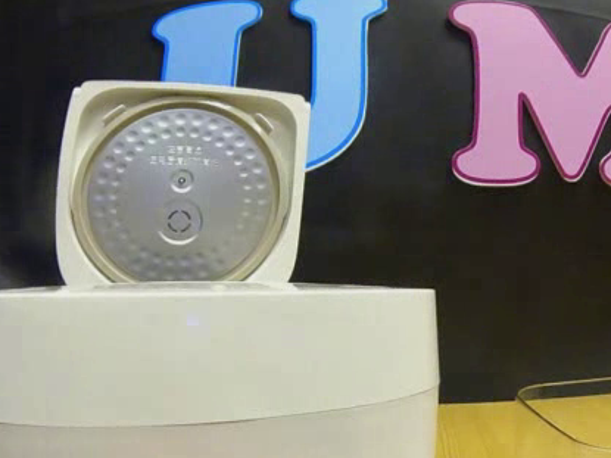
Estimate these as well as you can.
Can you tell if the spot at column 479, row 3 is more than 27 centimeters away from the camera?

yep

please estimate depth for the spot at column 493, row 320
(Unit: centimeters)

57.7 centimeters

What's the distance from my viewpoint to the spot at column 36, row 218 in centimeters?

63.9 centimeters

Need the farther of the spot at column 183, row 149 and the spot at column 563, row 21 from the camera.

the spot at column 563, row 21

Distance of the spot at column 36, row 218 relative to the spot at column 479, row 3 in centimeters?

71.5 centimeters

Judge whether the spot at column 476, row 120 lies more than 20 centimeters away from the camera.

yep

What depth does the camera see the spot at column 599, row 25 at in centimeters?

52.1 centimeters

